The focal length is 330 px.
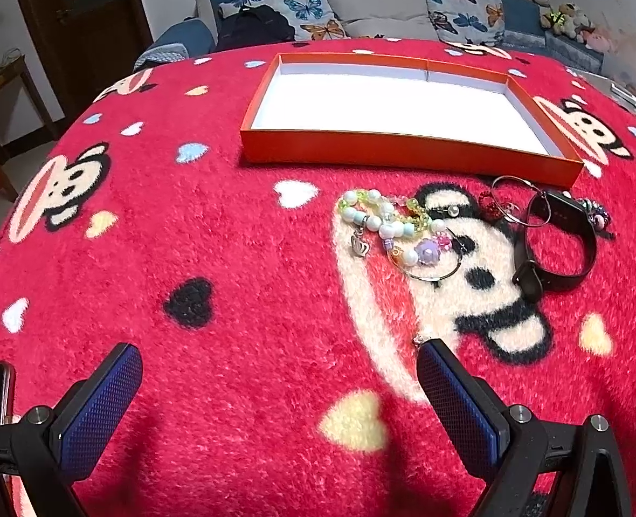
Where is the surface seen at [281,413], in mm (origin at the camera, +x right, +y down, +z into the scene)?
(-15, 71, 140)

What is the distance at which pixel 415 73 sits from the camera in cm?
34.3

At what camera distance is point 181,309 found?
175 mm

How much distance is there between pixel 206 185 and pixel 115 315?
121 millimetres

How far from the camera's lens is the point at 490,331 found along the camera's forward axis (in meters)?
0.160

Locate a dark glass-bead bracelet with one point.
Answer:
(595, 211)

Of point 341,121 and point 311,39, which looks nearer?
point 341,121

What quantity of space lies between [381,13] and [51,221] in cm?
185.8

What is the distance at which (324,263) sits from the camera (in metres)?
0.192

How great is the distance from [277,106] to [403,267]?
21.5 centimetres

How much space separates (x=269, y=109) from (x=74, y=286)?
240mm

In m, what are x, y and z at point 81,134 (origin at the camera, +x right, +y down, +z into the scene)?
(-0.309, -0.164, 0.333)

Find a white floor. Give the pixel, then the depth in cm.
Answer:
[391,109], 30.1 cm

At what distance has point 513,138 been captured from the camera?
0.909 feet

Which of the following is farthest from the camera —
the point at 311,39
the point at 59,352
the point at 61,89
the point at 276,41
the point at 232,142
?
the point at 61,89

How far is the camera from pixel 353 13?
4.647ft

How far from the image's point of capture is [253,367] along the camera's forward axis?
15.4cm

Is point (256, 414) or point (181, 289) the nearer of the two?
point (256, 414)

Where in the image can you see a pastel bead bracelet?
(391, 222)

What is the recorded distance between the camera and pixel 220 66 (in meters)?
0.425

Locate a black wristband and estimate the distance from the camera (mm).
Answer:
[554,243], 194 mm
